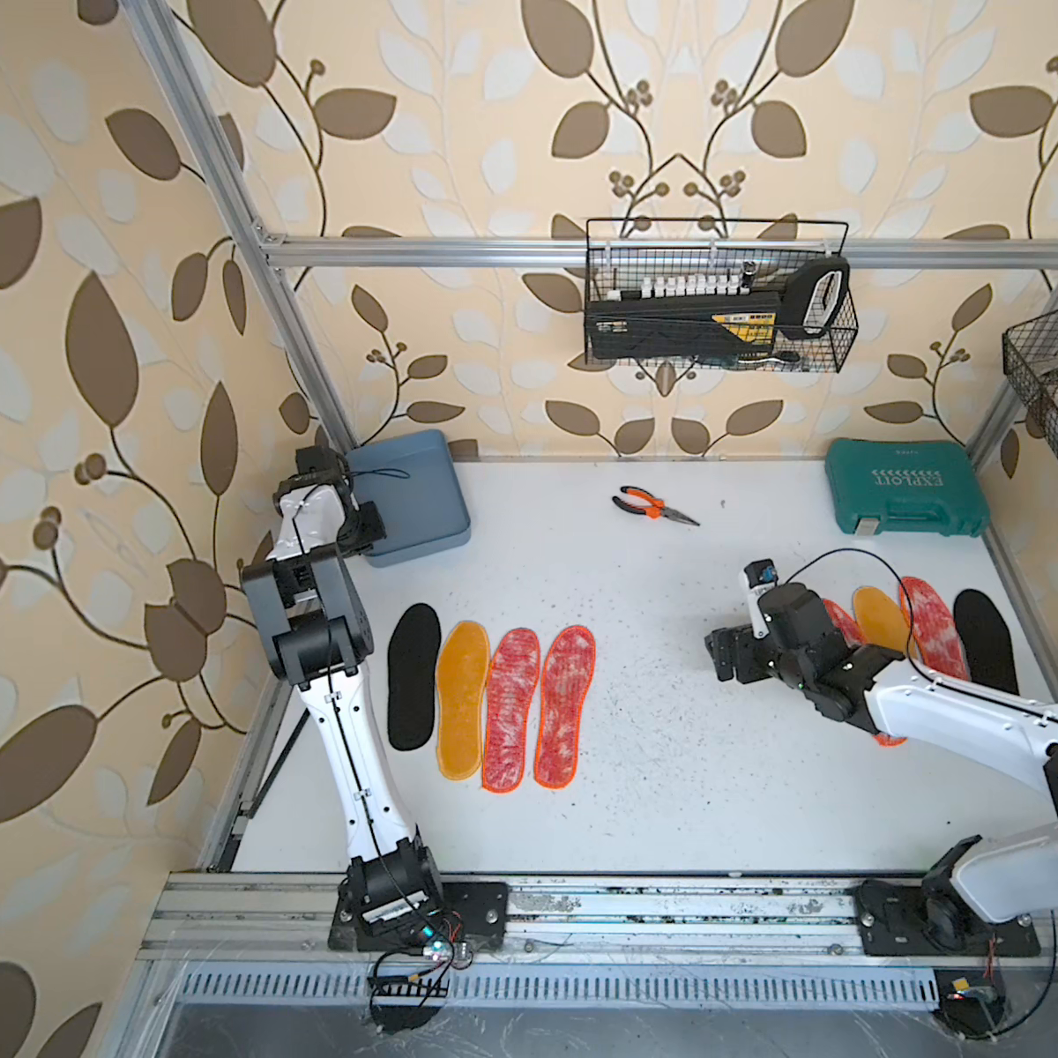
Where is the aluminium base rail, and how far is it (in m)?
(185, 918), 0.764 m
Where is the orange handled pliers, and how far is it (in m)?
(656, 509), 1.143 m
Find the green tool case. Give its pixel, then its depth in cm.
(877, 486), 112.9 cm
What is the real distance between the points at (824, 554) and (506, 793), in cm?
51.2
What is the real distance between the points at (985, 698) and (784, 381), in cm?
71.4
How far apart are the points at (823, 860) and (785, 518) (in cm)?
53.8
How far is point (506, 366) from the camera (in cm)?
110.9
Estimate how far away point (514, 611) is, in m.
1.029
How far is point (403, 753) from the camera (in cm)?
87.4
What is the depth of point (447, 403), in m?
1.180
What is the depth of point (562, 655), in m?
0.969
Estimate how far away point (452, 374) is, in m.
1.120
